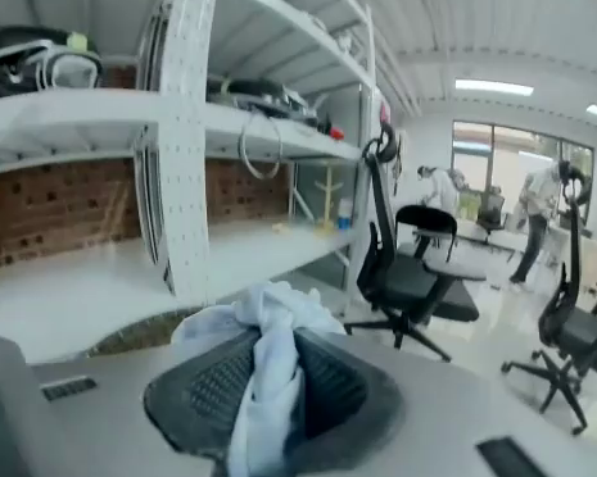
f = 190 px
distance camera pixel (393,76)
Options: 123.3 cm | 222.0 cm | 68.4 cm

222.0 cm

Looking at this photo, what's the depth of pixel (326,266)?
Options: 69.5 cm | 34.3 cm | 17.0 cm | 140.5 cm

140.5 cm

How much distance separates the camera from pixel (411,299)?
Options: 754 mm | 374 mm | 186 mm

754 mm

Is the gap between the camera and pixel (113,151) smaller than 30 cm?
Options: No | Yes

No

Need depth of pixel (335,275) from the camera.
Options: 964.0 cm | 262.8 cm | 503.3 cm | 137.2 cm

137.2 cm

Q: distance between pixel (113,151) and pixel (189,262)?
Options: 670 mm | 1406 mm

670 mm

